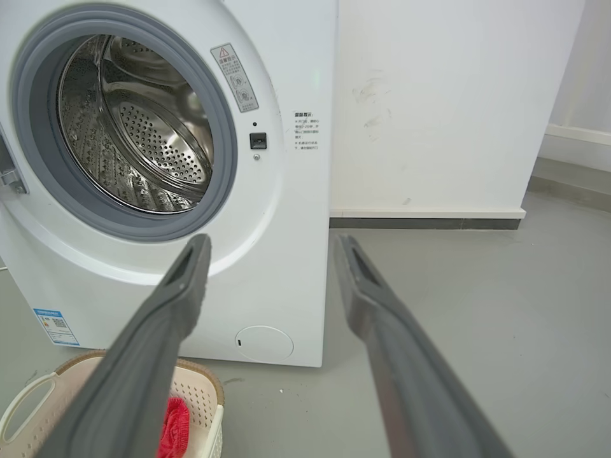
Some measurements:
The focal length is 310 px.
Depth-wise, of pixel [540, 170] and pixel [412, 226], the nearer is pixel [412, 226].
Depth-wise, of pixel [32, 330] and pixel [583, 166], the nearer is pixel [32, 330].
Depth-wise, of pixel [76, 43] and pixel [122, 105], the nearer is pixel [76, 43].
Measured point to point, pixel [583, 166] and pixel [540, 170] are 8.0 in apart.
The distance from the camera to pixel [35, 79] is 15.4 in.
Measured in 3D, the distance from pixel [35, 79] to pixel [412, 226] is 43.1 in.
As the crow flies, pixel [32, 330] to pixel [122, 105] is 25.2 in.
